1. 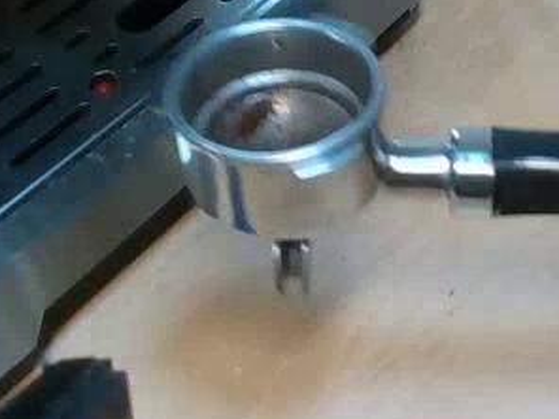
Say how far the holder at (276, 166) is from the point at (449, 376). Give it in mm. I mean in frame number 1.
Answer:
127 mm
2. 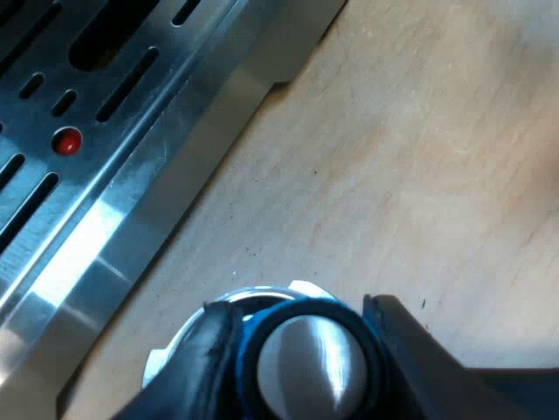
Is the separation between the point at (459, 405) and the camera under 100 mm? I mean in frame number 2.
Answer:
yes
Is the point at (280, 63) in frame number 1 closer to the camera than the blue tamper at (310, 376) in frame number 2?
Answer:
no
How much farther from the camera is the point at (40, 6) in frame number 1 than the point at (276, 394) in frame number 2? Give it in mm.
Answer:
389 mm
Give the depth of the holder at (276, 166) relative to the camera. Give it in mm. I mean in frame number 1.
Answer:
318 mm
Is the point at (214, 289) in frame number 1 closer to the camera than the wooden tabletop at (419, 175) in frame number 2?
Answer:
no
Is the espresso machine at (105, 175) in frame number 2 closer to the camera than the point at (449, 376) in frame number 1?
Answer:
yes
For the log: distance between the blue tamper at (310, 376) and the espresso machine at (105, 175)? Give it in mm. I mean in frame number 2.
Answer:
127 mm
